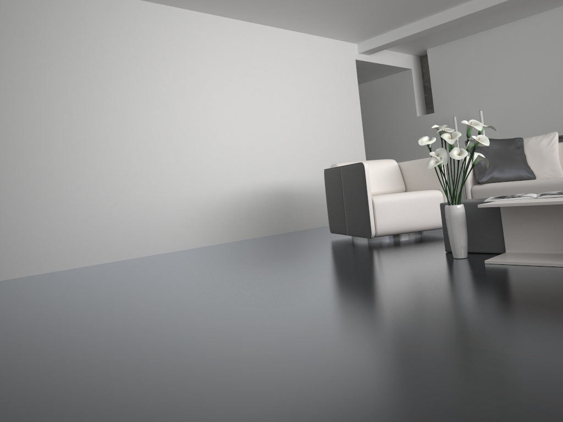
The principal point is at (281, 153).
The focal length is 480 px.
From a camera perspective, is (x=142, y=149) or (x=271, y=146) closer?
(x=142, y=149)

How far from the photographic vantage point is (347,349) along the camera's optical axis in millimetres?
1433

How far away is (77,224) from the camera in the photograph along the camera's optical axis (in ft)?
13.6

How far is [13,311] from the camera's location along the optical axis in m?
2.47

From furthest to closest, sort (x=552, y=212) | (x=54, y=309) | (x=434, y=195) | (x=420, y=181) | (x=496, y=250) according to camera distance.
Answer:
1. (x=420, y=181)
2. (x=434, y=195)
3. (x=496, y=250)
4. (x=552, y=212)
5. (x=54, y=309)

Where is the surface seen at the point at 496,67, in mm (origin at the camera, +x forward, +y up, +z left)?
(6807, 1205, -3019)

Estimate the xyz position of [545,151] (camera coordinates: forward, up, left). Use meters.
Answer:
(4.55, 0.01, -2.48)

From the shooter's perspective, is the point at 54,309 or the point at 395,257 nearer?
the point at 54,309

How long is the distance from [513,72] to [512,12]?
2.75 feet

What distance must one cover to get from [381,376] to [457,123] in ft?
21.6

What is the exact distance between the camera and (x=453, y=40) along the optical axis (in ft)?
23.8

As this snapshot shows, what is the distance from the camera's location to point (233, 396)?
46.1 inches

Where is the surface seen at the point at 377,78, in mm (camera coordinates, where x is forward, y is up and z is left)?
(8342, 1278, -1663)

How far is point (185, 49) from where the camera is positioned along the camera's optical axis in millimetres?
5069

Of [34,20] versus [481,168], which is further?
[481,168]

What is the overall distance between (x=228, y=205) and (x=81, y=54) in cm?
209

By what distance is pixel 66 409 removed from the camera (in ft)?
3.90

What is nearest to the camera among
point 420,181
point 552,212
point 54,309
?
point 54,309

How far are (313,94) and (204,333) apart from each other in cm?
478

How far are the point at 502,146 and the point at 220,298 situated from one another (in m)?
3.42

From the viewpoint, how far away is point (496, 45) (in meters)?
6.80

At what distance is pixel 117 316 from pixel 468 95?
627cm

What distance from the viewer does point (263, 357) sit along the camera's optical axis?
1.43m
